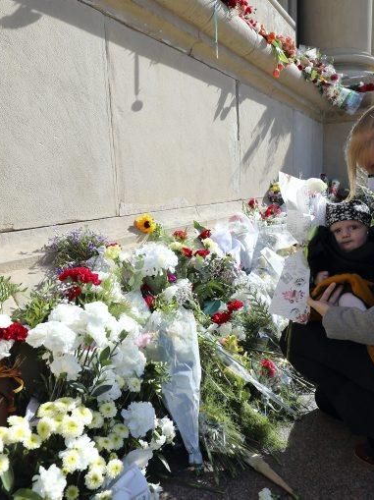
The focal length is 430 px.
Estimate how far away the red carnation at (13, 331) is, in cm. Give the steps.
Opposite edges: (3, 331), (28, 331)
Physical size ≈ 9.5 cm
Apparent size = 28 − 3 = 25 px
Depth = focal length × physical size / apparent size = 430 × 9.5 / 25 = 163.4 cm
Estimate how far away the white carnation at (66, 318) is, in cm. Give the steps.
Opposite edges: (49, 314), (83, 329)
Physical size ≈ 14.1 cm
Apparent size = √((83 − 49)² + (329 − 314)²) = 37 px
Depth = focal length × physical size / apparent size = 430 × 14.1 / 37 = 163.9 cm
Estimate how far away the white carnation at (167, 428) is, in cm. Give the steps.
Opposite edges: (164, 417), (171, 441)
Physical size ≈ 10.2 cm
Apparent size = √((171 − 164)² + (441 − 417)²) = 25 px
Depth = focal length × physical size / apparent size = 430 × 10.2 / 25 = 175.4 cm
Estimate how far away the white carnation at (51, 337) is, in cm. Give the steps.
Opposite edges: (28, 331), (74, 345)
Physical size ≈ 17.1 cm
Apparent size = √((74 − 28)² + (345 − 331)²) = 48 px
Depth = focal length × physical size / apparent size = 430 × 17.1 / 48 = 153.2 cm
